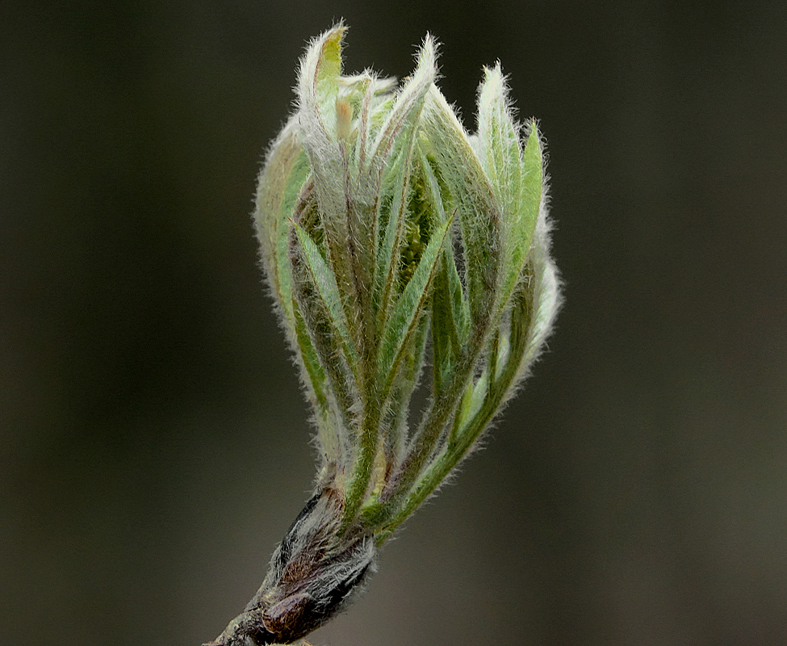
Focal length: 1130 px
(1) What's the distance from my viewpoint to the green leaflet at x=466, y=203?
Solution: 7.0 cm
